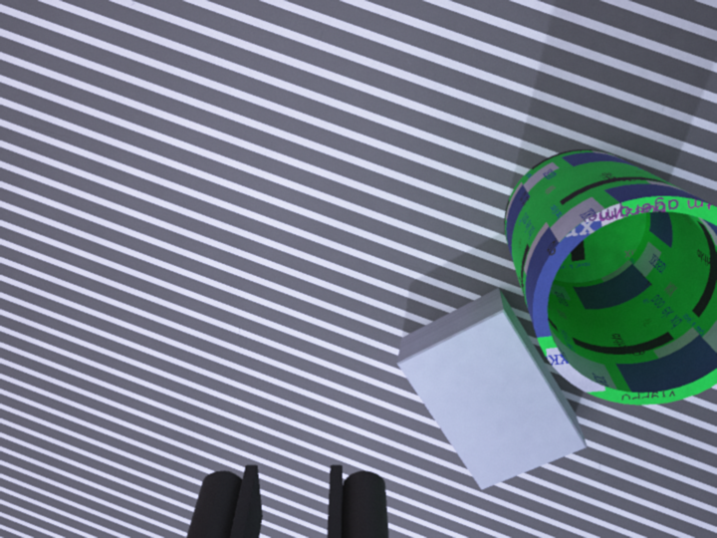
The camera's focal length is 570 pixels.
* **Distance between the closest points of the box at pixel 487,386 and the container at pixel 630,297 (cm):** 1.4cm
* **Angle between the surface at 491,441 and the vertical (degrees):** 90°
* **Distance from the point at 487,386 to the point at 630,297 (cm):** 7.3cm
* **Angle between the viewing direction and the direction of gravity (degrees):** 21°
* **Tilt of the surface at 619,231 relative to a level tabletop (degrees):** 0°
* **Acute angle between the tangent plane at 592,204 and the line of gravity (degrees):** 0°
